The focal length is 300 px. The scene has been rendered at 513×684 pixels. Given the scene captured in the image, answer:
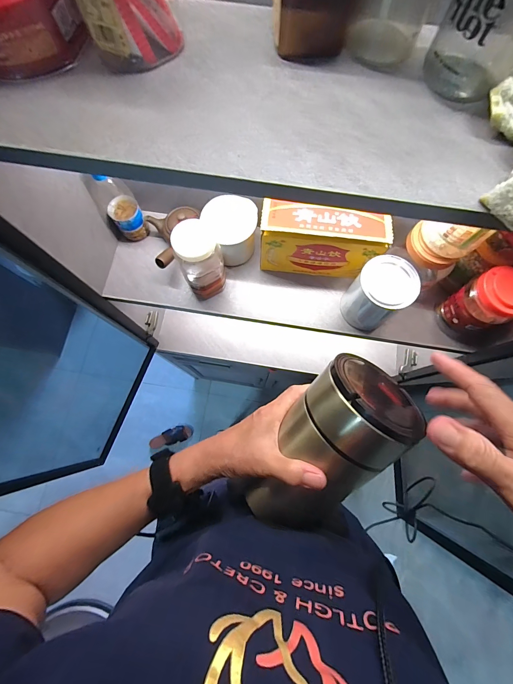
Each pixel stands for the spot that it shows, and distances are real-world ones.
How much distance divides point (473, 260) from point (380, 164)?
398 mm

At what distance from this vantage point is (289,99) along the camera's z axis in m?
0.28

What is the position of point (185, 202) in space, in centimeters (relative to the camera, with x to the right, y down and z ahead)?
(-14.6, -28.8, 61.2)

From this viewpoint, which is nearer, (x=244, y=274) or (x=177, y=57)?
(x=177, y=57)

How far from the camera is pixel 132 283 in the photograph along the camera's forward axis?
0.64 metres

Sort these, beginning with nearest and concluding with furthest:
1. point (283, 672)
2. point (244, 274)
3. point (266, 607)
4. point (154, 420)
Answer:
point (283, 672)
point (266, 607)
point (244, 274)
point (154, 420)

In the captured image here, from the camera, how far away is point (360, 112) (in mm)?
274

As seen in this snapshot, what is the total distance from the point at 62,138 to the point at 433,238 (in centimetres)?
53.0

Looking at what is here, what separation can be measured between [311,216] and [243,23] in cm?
26.6

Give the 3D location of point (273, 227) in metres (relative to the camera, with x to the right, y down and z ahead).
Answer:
(0.029, -0.198, 0.512)

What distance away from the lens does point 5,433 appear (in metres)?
1.57

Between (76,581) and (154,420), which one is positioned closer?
(76,581)

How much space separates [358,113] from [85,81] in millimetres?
267

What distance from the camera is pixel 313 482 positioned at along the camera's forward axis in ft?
0.86

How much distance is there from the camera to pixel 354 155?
0.870 ft

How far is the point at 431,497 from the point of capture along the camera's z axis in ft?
2.56

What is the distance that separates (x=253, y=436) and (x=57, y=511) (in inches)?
8.20

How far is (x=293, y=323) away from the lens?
0.62 metres

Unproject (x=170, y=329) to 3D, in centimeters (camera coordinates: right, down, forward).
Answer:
(-28.6, -4.1, 98.1)

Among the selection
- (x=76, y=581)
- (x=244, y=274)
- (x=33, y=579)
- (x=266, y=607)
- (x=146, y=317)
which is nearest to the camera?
(x=266, y=607)

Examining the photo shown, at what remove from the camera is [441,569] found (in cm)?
71.2

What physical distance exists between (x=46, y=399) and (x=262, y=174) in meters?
1.94

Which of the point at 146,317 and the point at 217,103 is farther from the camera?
the point at 146,317
